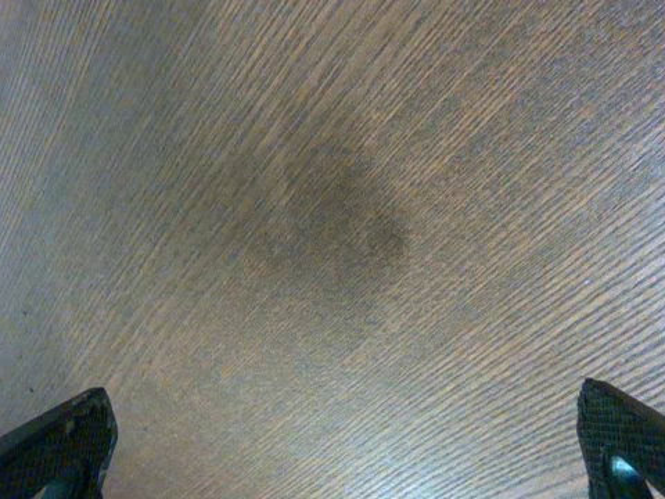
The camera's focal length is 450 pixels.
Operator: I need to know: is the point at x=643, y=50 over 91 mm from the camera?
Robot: yes
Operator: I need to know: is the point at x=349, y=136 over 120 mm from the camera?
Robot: yes
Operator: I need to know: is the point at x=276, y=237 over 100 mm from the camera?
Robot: yes
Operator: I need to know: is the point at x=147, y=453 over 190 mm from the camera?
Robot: yes
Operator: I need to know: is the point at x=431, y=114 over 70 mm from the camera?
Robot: yes
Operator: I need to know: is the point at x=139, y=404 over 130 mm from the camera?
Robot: yes
